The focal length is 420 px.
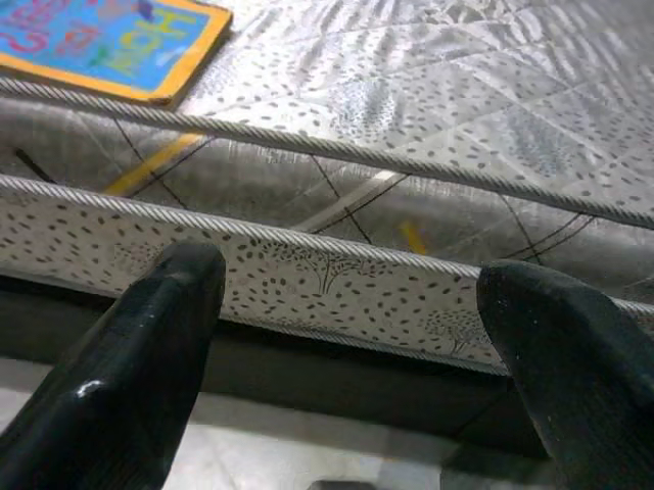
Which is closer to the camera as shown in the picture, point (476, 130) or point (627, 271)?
point (627, 271)

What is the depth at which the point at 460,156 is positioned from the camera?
33.1 cm

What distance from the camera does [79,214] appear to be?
332 millimetres

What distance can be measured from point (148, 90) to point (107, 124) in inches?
1.59

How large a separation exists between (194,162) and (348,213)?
119 mm

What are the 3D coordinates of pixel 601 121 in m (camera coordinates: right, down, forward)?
(0.266, -0.121, 0.406)

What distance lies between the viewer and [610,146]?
0.376m

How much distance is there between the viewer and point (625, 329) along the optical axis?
0.212ft

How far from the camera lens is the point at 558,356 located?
0.071m

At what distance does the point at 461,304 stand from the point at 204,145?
0.799ft

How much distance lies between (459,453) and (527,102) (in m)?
0.463

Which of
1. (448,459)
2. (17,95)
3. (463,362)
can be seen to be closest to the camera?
(17,95)

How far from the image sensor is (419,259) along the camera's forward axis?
1.068 feet

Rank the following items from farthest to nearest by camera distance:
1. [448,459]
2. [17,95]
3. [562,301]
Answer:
[448,459] > [17,95] > [562,301]

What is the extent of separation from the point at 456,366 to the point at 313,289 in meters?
0.195

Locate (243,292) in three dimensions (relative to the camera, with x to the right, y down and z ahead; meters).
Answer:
(-0.080, 0.044, 0.384)

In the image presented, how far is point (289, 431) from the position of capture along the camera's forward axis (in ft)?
1.835

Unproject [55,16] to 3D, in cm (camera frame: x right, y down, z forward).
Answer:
(-22.8, -19.0, 34.5)

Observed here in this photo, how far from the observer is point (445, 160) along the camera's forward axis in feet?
1.067

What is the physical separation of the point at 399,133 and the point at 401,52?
0.162 meters

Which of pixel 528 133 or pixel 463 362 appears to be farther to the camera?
pixel 463 362

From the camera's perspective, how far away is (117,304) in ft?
0.226

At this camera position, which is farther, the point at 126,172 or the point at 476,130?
the point at 476,130
